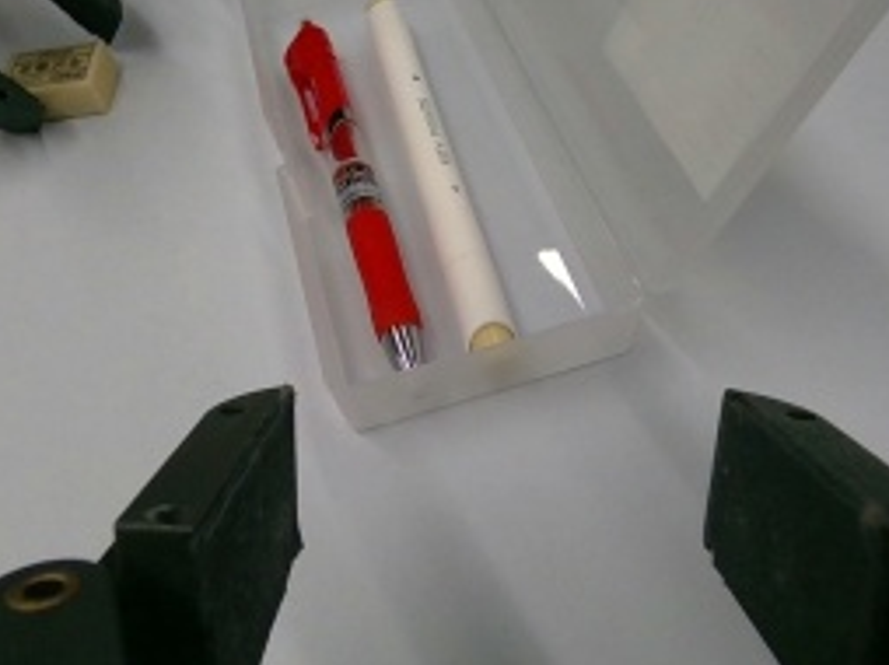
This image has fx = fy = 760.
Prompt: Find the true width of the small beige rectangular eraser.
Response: 0.029 meters.

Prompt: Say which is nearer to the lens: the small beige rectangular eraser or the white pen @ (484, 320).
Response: The white pen.

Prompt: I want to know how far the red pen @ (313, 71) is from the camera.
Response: 0.229 meters.

